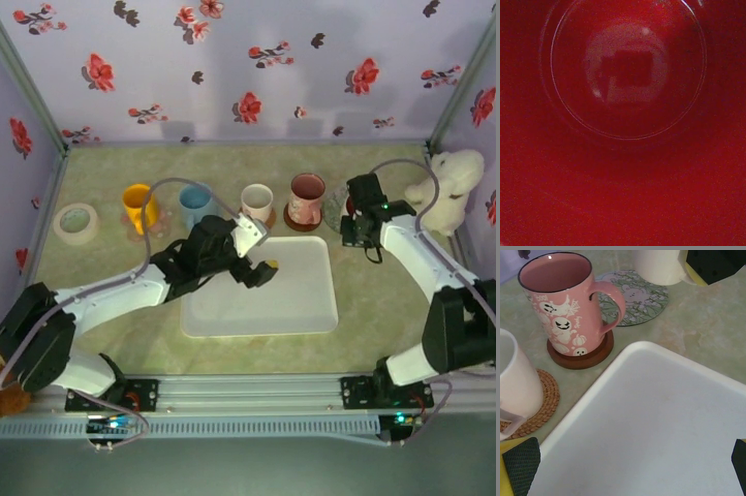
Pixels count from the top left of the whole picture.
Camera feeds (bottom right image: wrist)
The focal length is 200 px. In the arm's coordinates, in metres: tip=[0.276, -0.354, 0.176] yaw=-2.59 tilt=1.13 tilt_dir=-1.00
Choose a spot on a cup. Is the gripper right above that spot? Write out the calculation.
Cup: at (656, 265)
Going straight down, the gripper lands at: (638, 481)
Offset right in the image ≈ 0.022 m
Offset up in the image ≈ 0.215 m
Image right, in the arm's axes = (cos(yaw), sin(yaw)) = (cos(-2.59), sin(-2.59)) = (-0.852, -0.524)
Image up, in the arm's axes = (-sin(yaw), cos(yaw)) = (0.524, -0.852)
Move = offset right * image right + offset up * image up = 0.022 * (-0.852, -0.524) + 0.215 * (0.524, -0.852) = (0.094, -0.195) m
Target = tip + move = (0.276, -0.354) + (0.094, -0.195) = (0.370, -0.549) m
Length of the move = sqrt(0.094^2 + (-0.195)^2) = 0.216 m
Lined up (within 0.02 m)? 0.216 >= 0.02, so no
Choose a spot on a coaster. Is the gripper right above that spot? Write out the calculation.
Coaster: at (633, 298)
Going straight down, the gripper lands at: (638, 481)
Offset right in the image ≈ -0.013 m
Offset up in the image ≈ 0.322 m
Image right, in the arm's axes = (cos(yaw), sin(yaw)) = (cos(-2.59), sin(-2.59)) = (-0.852, -0.524)
Image up, in the arm's axes = (-sin(yaw), cos(yaw)) = (0.524, -0.852)
Move = offset right * image right + offset up * image up = -0.013 * (-0.852, -0.524) + 0.322 * (0.524, -0.852) = (0.180, -0.268) m
Target = tip + move = (0.276, -0.354) + (0.180, -0.268) = (0.456, -0.622) m
Length of the move = sqrt(0.180^2 + (-0.268)^2) = 0.323 m
Lined up (within 0.02 m)? 0.323 >= 0.02, so no
